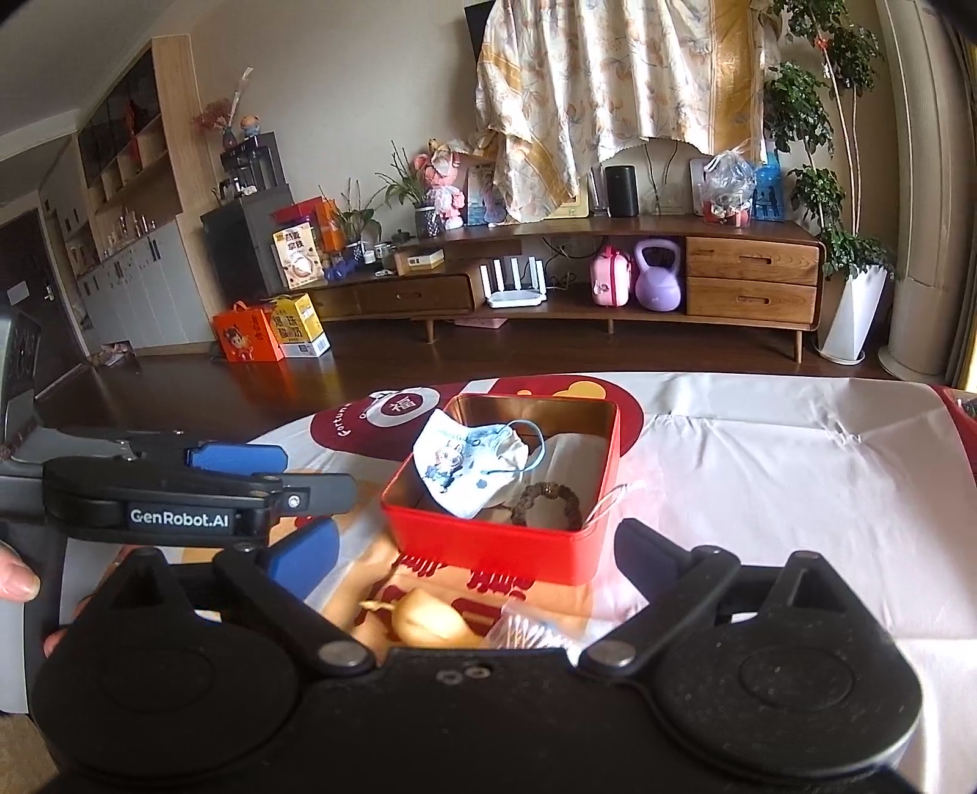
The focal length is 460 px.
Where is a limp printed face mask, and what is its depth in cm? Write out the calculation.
Position in the image: (469, 469)
Edges: (414, 459), (521, 472)
Size in the image = √((521 − 414)² + (472 − 459)²) = 108 px
Actual size ≈ 9.9 cm
Depth = focal length × actual size / size in the image = 460 × 9.9 / 108 = 42.2 cm
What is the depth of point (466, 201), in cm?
184.7
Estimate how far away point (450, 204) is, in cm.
182.8
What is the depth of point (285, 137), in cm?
196.2
